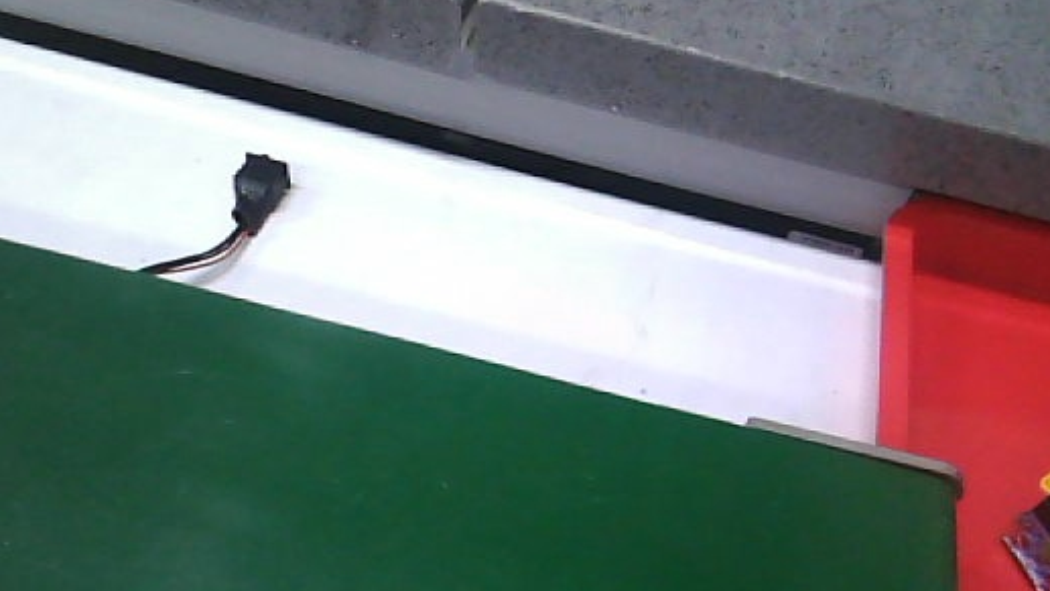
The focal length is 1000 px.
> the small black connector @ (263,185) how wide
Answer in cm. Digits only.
2.2
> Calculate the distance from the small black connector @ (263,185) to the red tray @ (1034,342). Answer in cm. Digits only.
37.6
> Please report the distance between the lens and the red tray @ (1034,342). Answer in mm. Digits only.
487
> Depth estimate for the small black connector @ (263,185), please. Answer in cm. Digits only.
47.0
